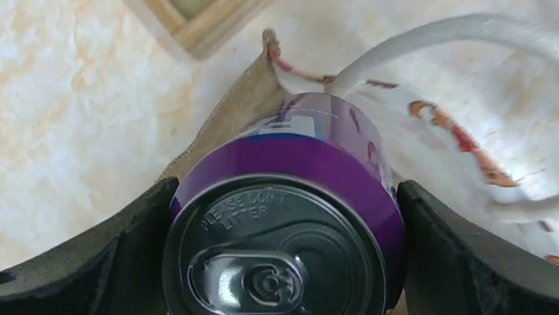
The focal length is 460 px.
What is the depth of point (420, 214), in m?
0.113
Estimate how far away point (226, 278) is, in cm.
10.8
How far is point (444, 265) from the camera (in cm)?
9.2
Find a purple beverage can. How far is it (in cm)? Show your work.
Position in the image: (285, 254)
Edge pixels: (167, 239), (404, 239)
Apparent span = 404 − 167 = 237 px
Physical span ≈ 5.8 cm
Depth = focal length × physical span ÷ apparent span = 460 × 5.8 ÷ 237 = 11.3 cm
